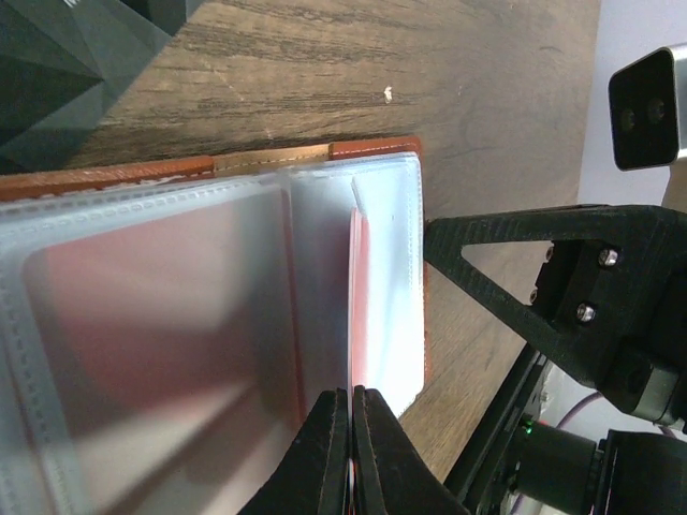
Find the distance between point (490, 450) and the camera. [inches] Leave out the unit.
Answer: 12.6
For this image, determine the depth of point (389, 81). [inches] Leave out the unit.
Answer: 5.6
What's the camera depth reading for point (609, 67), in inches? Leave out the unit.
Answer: 19.4
